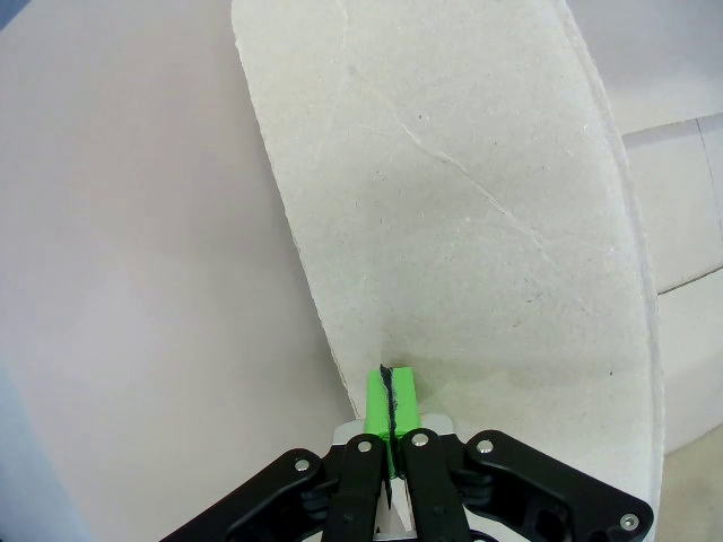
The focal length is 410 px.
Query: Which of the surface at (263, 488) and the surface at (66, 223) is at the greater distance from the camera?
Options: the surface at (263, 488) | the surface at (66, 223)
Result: the surface at (66, 223)
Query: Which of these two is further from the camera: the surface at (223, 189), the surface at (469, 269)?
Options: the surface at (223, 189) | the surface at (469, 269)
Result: the surface at (223, 189)
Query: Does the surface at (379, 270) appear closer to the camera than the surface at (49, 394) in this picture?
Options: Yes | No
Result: Yes
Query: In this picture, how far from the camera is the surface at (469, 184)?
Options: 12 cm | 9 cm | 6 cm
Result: 12 cm
